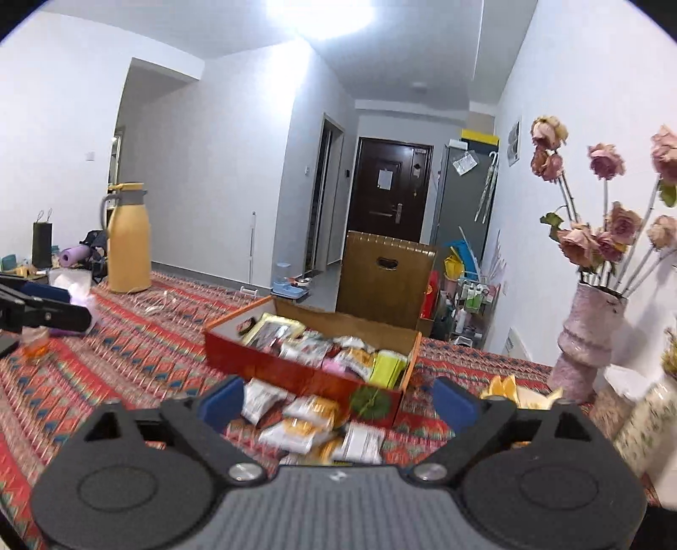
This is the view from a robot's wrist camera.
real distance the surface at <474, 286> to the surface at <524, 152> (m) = 1.0
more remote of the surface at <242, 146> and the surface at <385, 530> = surface at <242, 146>
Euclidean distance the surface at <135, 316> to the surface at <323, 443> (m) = 0.6
